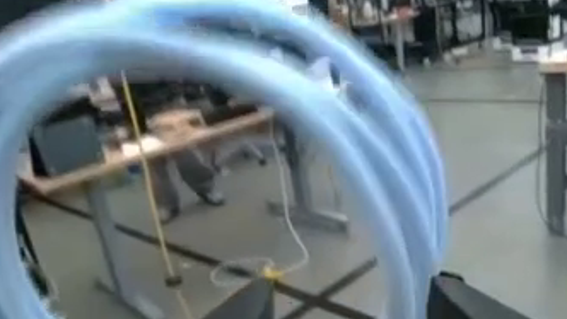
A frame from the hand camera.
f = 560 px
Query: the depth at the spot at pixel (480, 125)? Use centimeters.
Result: about 456.6 centimeters
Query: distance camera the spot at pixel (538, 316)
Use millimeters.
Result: about 2102 millimeters
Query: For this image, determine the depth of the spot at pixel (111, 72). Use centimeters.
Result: about 12.9 centimeters
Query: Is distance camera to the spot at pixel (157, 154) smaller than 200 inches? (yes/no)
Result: yes
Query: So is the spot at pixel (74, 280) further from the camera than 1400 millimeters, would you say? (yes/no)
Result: yes
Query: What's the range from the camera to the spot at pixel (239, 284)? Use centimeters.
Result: about 288.0 centimeters
